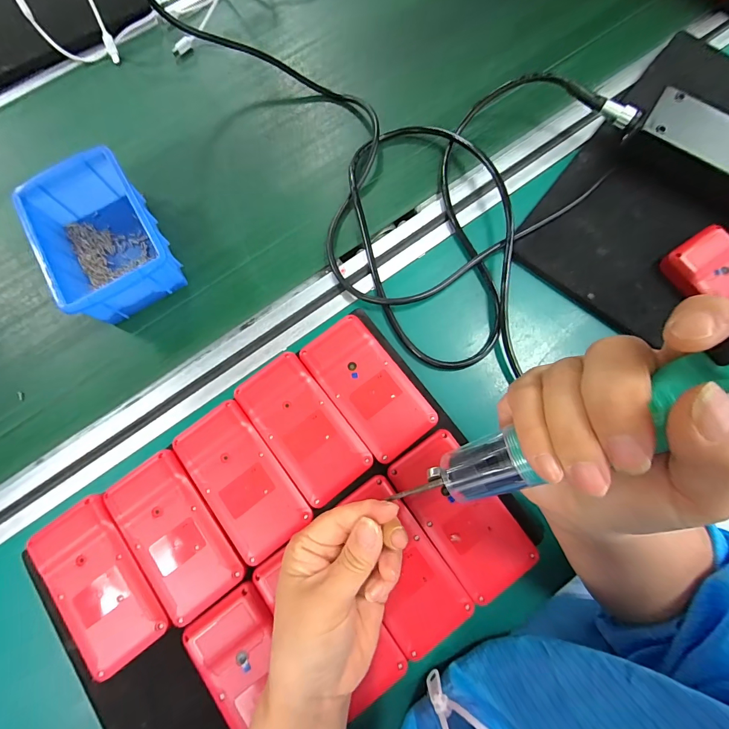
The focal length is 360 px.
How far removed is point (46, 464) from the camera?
32.1 centimetres

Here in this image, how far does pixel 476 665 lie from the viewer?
0.843 feet

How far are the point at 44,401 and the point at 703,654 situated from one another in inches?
20.76

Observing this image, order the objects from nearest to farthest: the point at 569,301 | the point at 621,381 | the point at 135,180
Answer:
the point at 621,381 → the point at 569,301 → the point at 135,180

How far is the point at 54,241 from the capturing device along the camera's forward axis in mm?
336

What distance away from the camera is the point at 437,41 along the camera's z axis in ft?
1.46

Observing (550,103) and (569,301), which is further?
(550,103)

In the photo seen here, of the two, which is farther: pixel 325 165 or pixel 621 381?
pixel 325 165

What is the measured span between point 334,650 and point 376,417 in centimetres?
15.1

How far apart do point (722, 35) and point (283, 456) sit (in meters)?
0.72

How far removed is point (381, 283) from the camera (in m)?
0.35

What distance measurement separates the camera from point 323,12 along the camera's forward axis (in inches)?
18.17

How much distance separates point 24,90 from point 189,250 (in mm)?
308

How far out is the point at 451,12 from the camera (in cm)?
45.1

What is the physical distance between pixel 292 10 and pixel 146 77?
20.6 cm

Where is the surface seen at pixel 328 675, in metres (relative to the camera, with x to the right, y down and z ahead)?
(-0.020, 0.173, 0.198)

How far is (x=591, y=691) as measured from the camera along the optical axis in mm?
201

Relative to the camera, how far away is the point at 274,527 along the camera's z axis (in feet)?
0.91

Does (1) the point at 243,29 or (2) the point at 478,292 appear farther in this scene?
(1) the point at 243,29

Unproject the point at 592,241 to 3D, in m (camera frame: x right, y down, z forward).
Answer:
(0.224, -0.120, 0.348)

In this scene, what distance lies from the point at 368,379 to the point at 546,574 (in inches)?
8.41

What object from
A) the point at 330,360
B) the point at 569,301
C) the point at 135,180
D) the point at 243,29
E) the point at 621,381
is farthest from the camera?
the point at 243,29

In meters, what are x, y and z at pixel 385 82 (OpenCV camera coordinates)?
(0.026, -0.339, 0.428)
